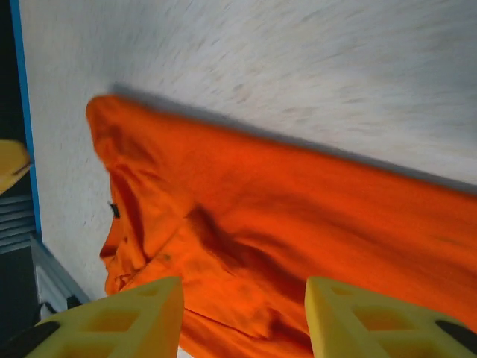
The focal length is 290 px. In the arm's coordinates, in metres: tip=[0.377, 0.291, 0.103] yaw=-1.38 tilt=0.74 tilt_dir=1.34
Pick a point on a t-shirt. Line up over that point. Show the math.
T-shirt: at (298, 216)
Going straight down, the gripper lands at: (347, 222)
Error right in the picture: about -0.030 m
Error up in the picture: about -0.002 m
Picture right, in the arm's axes = (cos(yaw), sin(yaw)) = (cos(-1.38), sin(-1.38)) = (0.190, -0.982)
Picture up, in the arm's axes = (-sin(yaw), cos(yaw)) = (0.982, 0.190)
Move = error right * picture right + error up * picture up = -0.030 * (0.190, -0.982) + (-0.002) * (0.982, 0.190) = (-0.008, 0.029) m
Target = tip + move = (0.377, 0.291) + (-0.008, 0.029) = (0.369, 0.320) m
Distance to move = sqrt((-0.008)^2 + 0.029^2) = 0.030 m
Lined up already (within 0.02 m)? 0.030 >= 0.02, so no
